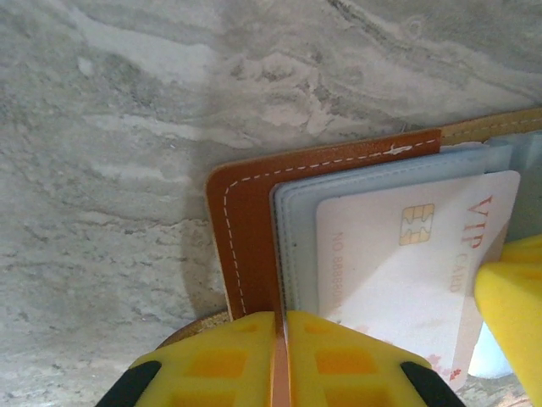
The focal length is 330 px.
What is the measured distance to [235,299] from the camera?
0.086 metres

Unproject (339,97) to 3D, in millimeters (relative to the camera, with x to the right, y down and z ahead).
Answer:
(14, -24, 74)

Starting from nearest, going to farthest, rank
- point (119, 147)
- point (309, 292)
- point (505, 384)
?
point (119, 147), point (309, 292), point (505, 384)

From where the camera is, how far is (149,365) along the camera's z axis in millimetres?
61

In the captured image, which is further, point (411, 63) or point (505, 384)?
point (505, 384)

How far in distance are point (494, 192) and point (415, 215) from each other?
0.022 meters

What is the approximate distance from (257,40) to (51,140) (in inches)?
1.73

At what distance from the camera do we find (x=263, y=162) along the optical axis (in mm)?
73

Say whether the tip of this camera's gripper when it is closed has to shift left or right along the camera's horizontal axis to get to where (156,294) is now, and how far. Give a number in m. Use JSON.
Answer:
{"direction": "left", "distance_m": 0.031}

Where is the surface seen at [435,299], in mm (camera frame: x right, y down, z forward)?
(48, 28, 98)

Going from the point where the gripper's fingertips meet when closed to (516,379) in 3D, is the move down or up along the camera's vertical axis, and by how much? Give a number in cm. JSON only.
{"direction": "down", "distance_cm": 4.9}

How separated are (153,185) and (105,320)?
0.039 meters

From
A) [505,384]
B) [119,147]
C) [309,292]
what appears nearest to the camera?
[119,147]

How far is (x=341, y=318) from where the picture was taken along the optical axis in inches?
3.72

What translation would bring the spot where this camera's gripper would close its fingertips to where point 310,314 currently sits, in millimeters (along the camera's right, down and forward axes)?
(8, -5, -2)

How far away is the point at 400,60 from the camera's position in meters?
0.074

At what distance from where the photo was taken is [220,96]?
0.222 feet

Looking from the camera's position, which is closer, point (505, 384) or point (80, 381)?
point (80, 381)

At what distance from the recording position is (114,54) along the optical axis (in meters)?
0.060

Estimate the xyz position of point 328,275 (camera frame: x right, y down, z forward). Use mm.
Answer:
(14, 19, 87)

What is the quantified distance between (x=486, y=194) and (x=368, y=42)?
0.050 meters

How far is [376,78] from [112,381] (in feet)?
0.346

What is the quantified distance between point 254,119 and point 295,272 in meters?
0.039

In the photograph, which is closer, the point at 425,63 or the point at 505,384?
the point at 425,63

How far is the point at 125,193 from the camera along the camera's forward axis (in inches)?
2.79

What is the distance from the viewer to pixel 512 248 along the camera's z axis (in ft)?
0.319

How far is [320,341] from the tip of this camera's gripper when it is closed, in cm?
2.4
